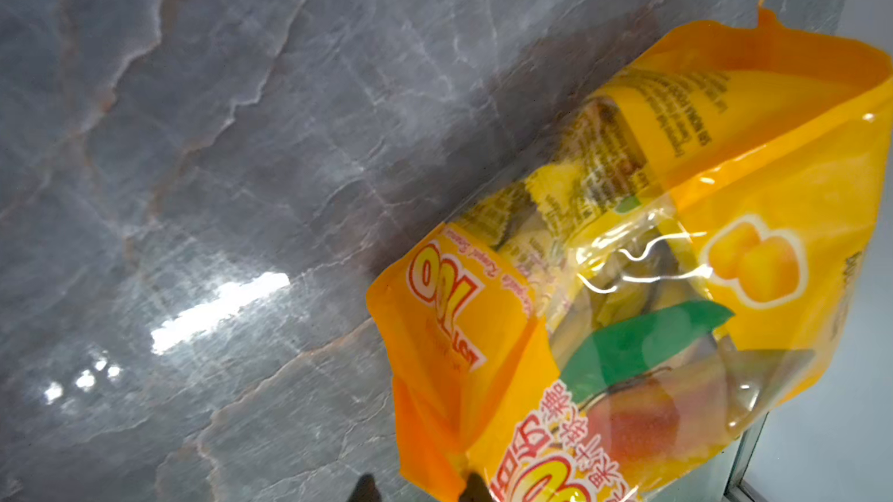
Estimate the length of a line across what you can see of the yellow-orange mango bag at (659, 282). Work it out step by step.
Real size ~ 10.6 cm
Opposite edges: (547, 150), (767, 408)
Apparent size = sqrt((767 - 547)**2 + (408 - 150)**2) = 339 px
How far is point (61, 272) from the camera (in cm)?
9.8
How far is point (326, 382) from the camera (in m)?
0.15
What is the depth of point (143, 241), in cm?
10.2
